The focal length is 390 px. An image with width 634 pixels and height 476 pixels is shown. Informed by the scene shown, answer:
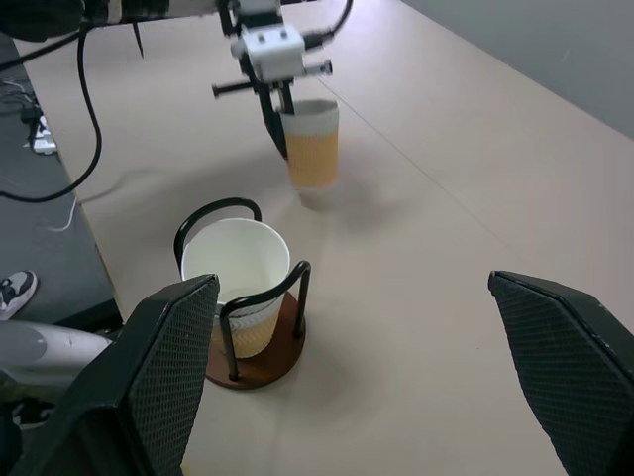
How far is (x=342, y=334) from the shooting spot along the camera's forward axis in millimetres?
346

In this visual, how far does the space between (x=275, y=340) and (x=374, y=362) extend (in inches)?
3.47

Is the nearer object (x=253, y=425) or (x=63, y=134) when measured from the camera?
(x=253, y=425)

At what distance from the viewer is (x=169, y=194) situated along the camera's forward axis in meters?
0.42

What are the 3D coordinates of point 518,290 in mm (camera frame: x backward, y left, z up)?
(-90, -48, -12)

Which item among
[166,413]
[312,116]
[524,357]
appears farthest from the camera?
[312,116]

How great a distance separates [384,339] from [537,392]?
27.3 cm

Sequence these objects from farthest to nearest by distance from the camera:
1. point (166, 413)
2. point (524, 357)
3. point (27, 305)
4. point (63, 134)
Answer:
point (27, 305) → point (63, 134) → point (524, 357) → point (166, 413)

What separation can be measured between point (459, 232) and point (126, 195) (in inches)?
14.52

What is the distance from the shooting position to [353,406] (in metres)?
0.31

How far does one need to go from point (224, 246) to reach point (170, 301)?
0.19m

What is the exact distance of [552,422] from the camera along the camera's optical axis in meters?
0.08

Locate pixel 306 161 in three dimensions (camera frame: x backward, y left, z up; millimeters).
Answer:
(-392, 5, 78)

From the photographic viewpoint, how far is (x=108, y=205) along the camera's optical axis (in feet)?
1.32

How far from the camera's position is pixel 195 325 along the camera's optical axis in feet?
0.28

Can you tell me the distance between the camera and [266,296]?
225 mm

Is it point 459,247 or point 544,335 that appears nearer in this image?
point 544,335

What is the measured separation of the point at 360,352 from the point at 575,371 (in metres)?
0.28

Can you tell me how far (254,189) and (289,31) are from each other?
0.573ft

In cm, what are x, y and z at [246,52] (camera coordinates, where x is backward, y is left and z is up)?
(-31.1, 5.2, 14.9)

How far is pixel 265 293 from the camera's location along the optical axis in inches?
8.91

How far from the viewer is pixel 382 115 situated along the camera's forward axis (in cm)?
56.6

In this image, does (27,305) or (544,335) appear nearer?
(544,335)
